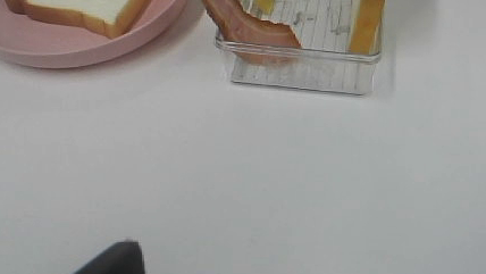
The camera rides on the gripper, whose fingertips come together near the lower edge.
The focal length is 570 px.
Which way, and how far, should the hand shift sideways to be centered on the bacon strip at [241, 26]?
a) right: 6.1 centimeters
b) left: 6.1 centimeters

b

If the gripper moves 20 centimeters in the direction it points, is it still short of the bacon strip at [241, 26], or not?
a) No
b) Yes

b

